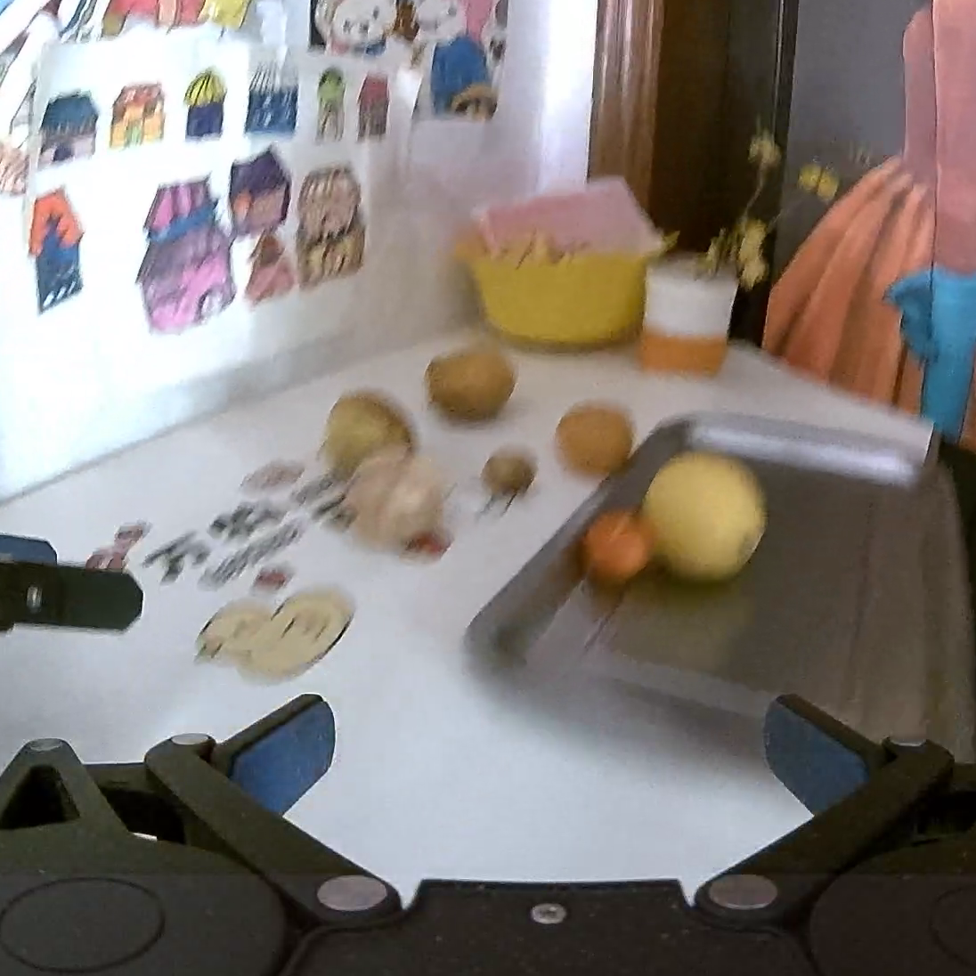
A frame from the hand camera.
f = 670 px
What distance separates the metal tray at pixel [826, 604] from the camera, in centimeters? 30.2 cm
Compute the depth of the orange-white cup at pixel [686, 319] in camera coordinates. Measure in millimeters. 549 mm
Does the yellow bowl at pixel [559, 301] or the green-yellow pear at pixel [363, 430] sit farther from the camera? the yellow bowl
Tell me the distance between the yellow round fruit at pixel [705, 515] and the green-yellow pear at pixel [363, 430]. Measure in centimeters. 19.2 cm
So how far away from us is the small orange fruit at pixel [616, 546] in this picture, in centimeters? 31.2 cm
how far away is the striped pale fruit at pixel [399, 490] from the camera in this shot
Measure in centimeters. 32.0 cm
